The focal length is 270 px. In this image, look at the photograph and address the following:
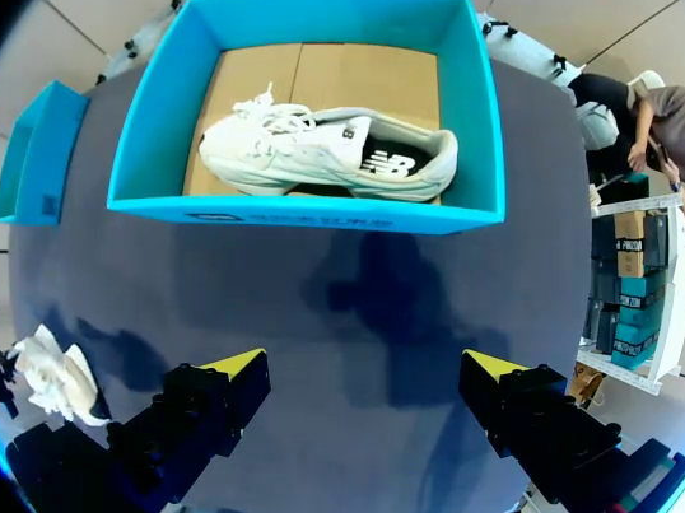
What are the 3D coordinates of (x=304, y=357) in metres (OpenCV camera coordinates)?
(-0.050, 0.130, 0.330)

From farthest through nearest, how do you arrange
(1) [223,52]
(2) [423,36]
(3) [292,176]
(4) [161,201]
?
(1) [223,52]
(2) [423,36]
(3) [292,176]
(4) [161,201]

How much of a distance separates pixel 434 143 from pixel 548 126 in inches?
12.24

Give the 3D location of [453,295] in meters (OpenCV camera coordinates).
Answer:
(0.146, 0.052, 0.328)

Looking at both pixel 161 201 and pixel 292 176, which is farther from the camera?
pixel 292 176

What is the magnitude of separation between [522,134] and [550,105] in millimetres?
128

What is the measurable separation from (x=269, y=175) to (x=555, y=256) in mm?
425

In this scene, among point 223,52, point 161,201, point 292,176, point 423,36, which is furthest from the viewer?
point 223,52

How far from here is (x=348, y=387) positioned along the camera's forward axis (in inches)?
13.00

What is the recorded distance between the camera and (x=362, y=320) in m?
0.329

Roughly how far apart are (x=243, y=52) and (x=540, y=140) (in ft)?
1.670

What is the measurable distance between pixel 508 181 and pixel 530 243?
9.9cm

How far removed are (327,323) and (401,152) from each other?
8.77 inches

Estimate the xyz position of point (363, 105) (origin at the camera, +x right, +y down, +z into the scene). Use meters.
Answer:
(0.025, -0.205, 0.321)

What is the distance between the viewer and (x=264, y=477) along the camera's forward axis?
0.332 metres

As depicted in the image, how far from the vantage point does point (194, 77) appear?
0.913 feet

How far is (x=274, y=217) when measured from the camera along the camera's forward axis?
25.3 cm

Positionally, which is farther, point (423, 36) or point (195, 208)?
point (423, 36)

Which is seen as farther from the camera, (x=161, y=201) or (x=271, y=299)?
(x=271, y=299)

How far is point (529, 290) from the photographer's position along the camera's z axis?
32.8cm

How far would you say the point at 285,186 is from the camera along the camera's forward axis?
272 mm

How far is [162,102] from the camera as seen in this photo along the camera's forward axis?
0.763 ft

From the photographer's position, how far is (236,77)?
320 mm
